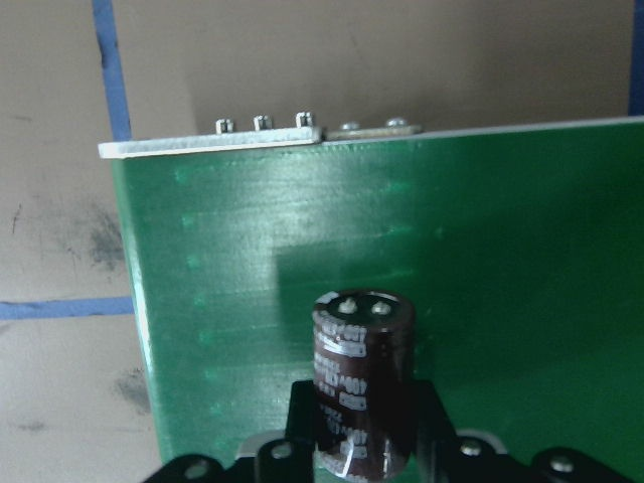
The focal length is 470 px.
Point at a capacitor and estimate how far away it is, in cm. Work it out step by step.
Pixel: (363, 326)
Edges: (315, 385), (408, 385)
Size in pixels = 408 - 315 = 93 px
True size ≈ 2.7 cm
Depth = focal length * true size / size in pixels = 470 * 2.7 / 93 = 13.6 cm
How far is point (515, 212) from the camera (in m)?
0.158
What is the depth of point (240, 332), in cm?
17.7
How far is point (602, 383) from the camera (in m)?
0.170
